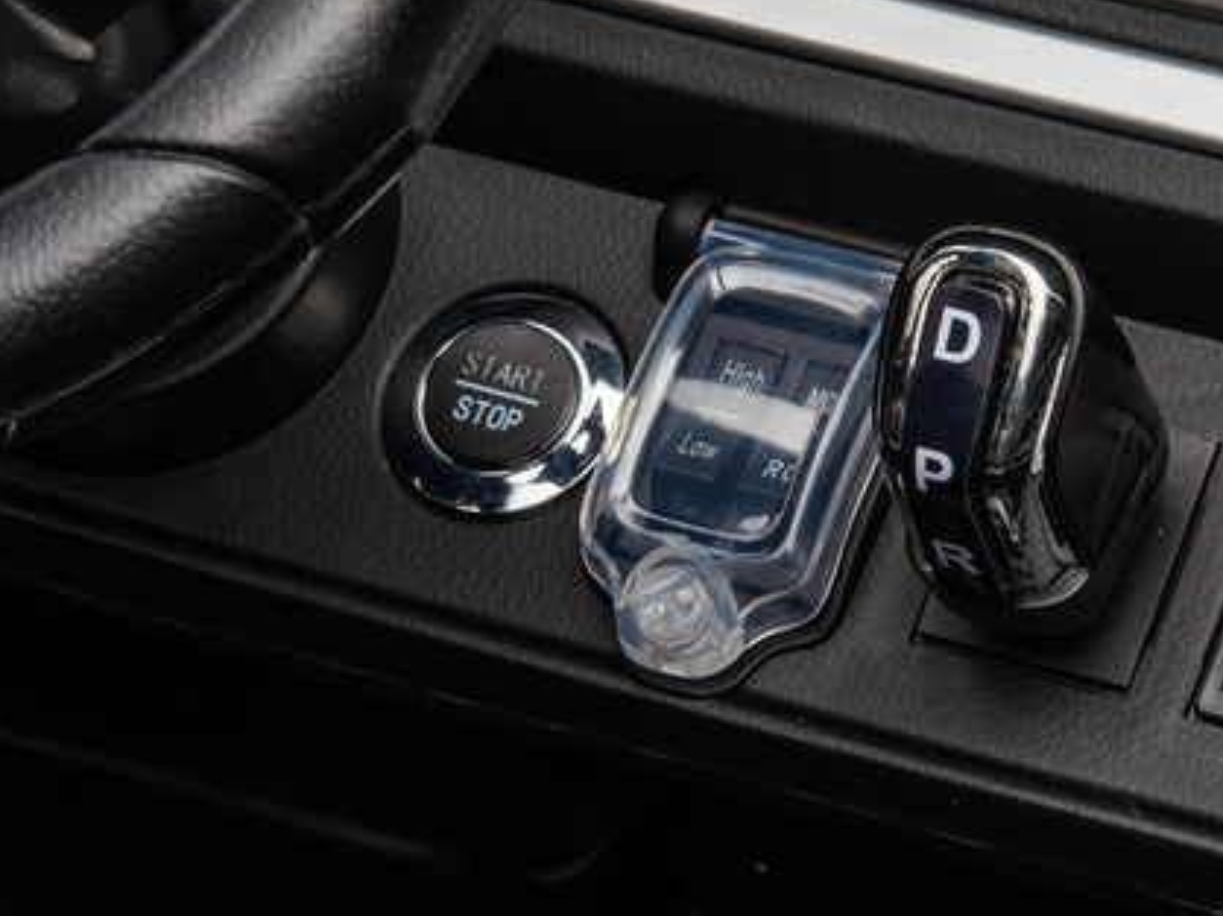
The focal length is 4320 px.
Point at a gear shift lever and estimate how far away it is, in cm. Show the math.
Location: (1013, 431)
Opposite edges: (972, 229), (1057, 633)
Apparent size = sqrt((1057 - 972)^2 + (633 - 229)^2) = 413 px
Actual size: about 4.2 cm
Depth = focal length * actual size / apparent size = 4320 * 4.2 / 413 = 43.9 cm
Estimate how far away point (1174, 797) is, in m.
0.474
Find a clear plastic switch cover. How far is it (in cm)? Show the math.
Location: (741, 455)
Opposite edges: (677, 683), (800, 244)
Apparent size = sqrt((800 - 677)^2 + (683 - 244)^2) = 456 px
Actual size: about 5.2 cm
Depth = focal length * actual size / apparent size = 4320 * 5.2 / 456 = 49.3 cm
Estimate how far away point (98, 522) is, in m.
0.505
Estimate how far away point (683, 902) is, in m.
0.627
